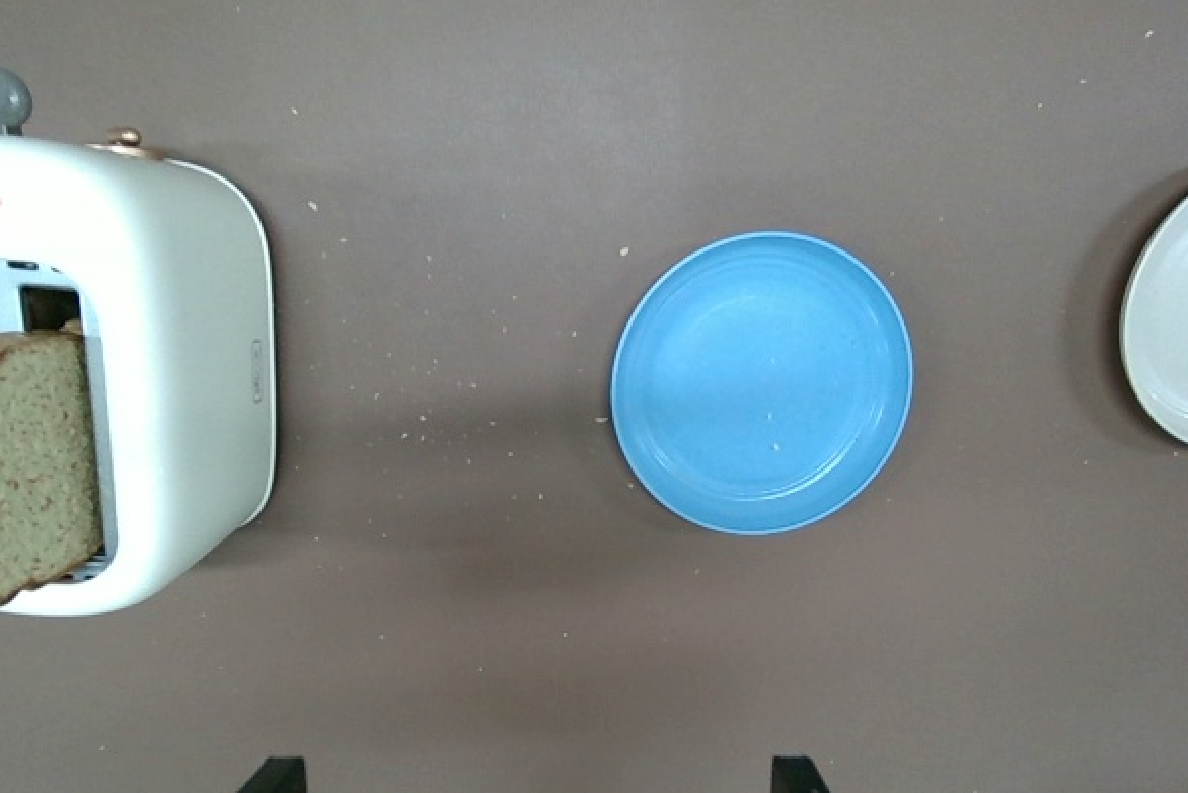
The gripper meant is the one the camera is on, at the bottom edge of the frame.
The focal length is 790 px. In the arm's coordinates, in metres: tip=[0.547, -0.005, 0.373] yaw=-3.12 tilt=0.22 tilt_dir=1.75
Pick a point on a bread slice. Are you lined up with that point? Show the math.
Bread slice: pixel (21, 526)
Spot straight below the gripper: (555, 396)
Gap right in the picture: about -0.229 m
Gap up in the picture: about -0.010 m
Picture right, in the arm's axes = (cos(yaw), sin(yaw)) = (cos(-3.12), sin(-3.12)) = (-1.000, -0.022)
Picture up, in the arm's axes = (-sin(yaw), cos(yaw)) = (0.022, -1.000)
Move = gap right * picture right + gap up * picture up = -0.229 * (-1.000, -0.022) + (-0.010) * (0.022, -1.000) = (0.229, 0.015) m
New position = tip + move = (0.547, -0.005) + (0.229, 0.015) = (0.776, 0.010) m
Distance to move = sqrt(0.229^2 + 0.015^2) = 0.229 m
Lined up (within 0.02 m)? 0.229 >= 0.02, so no
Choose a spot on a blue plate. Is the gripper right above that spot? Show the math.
Blue plate: pixel (763, 374)
Spot straight below the gripper: (555, 396)
Gap right in the picture: about 0.138 m
Gap up in the picture: about 0.012 m
Picture right, in the arm's axes = (cos(yaw), sin(yaw)) = (cos(-3.12), sin(-3.12)) = (-1.000, -0.022)
Picture up, in the arm's axes = (-sin(yaw), cos(yaw)) = (0.022, -1.000)
Move = gap right * picture right + gap up * picture up = 0.138 * (-1.000, -0.022) + 0.012 * (0.022, -1.000) = (-0.138, -0.015) m
New position = tip + move = (0.547, -0.005) + (-0.138, -0.015) = (0.409, -0.020) m
Distance to move = sqrt((-0.138)^2 + (-0.015)^2) = 0.139 m
Lined up (within 0.02 m)? 0.139 >= 0.02, so no
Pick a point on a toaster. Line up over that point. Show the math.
Toaster: pixel (132, 242)
Spot straight below the gripper: (555, 396)
Gap right in the picture: about -0.183 m
Gap up in the picture: about 0.106 m
Picture right, in the arm's axes = (cos(yaw), sin(yaw)) = (cos(-3.12), sin(-3.12)) = (-1.000, -0.022)
Picture up, in the arm's axes = (-sin(yaw), cos(yaw)) = (0.022, -1.000)
Move = gap right * picture right + gap up * picture up = -0.183 * (-1.000, -0.022) + 0.106 * (0.022, -1.000) = (0.185, -0.102) m
New position = tip + move = (0.547, -0.005) + (0.185, -0.102) = (0.732, -0.107) m
Distance to move = sqrt(0.185^2 + (-0.102)^2) = 0.211 m
Lined up before moving (within 0.02 m)? 0.211 >= 0.02, so no
